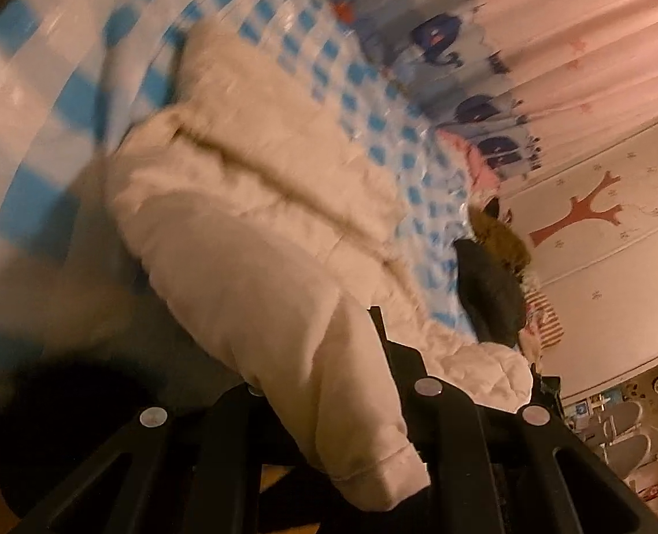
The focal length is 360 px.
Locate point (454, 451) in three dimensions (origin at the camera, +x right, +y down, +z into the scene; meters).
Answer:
(0.025, 0.038, 0.062)

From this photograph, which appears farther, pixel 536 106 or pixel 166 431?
pixel 536 106

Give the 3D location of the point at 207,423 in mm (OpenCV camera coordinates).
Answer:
(-28, 37, 74)

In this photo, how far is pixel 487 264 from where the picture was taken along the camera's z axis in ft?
3.333

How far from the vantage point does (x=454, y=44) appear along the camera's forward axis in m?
1.094

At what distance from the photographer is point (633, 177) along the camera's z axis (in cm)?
147.8

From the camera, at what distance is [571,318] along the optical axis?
5.075 ft

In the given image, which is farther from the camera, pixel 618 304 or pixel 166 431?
pixel 618 304

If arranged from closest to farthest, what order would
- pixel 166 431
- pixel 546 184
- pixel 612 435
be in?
pixel 166 431 → pixel 612 435 → pixel 546 184

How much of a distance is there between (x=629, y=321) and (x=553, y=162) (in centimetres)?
100.8

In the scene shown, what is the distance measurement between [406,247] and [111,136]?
647mm

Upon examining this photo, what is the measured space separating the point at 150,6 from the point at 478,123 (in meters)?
1.570

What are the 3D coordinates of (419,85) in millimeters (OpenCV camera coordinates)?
(369, -734, 1282)

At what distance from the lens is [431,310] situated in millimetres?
707

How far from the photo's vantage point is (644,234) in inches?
54.30

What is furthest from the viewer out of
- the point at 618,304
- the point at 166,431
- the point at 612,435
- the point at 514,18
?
the point at 618,304

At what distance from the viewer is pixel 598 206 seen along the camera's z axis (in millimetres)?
1611

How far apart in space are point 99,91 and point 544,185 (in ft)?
7.464

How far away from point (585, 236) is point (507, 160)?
63.3 cm

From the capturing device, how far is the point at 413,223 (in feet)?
3.035

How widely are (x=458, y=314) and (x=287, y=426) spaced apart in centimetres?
80.2

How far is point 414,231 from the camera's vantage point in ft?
2.951

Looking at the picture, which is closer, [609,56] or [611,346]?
[609,56]
